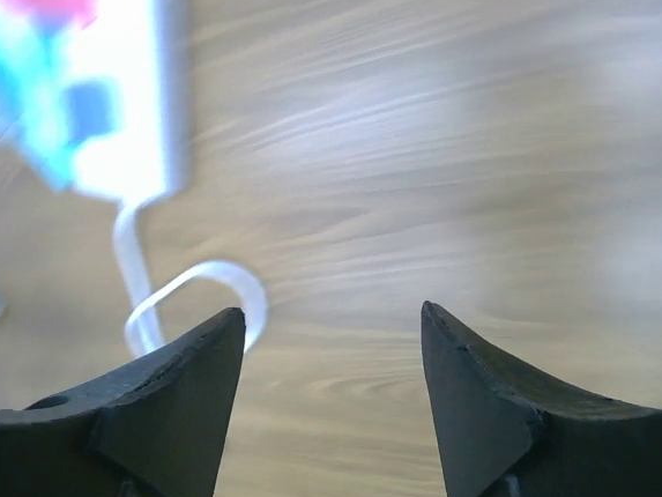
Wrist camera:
<question>Measure the point at 520,188 to the point at 153,250, straight line. (Unit: m) A rough figure will do. Leave out the unit.</question>
<answer>0.30</answer>
<question>Is the camera closer to the point at 498,198 than to the point at 14,283?</question>
<answer>Yes.</answer>
<question>Compute the depth of the point at 520,188 in camera coordinates. (Unit: m) A rough figure will do. Leave out the unit.</question>
<answer>0.25</answer>
<question>How far off is the point at 212,195 from whoever took this picture (m)? A rough figure will do. Leave out the unit.</question>
<answer>0.35</answer>
<question>How far into the scene is the point at 153,250, counting from the camera (m)? A rough figure will do. Leave out the unit.</question>
<answer>0.40</answer>
<question>In this picture, how far from the camera is the point at 307,334 (m)? A rough figure will do. Leave out the unit.</question>
<answer>0.35</answer>
<question>How far is the point at 498,198 from the point at 307,334 (m)? A rough figure will do. Leave out the unit.</question>
<answer>0.17</answer>
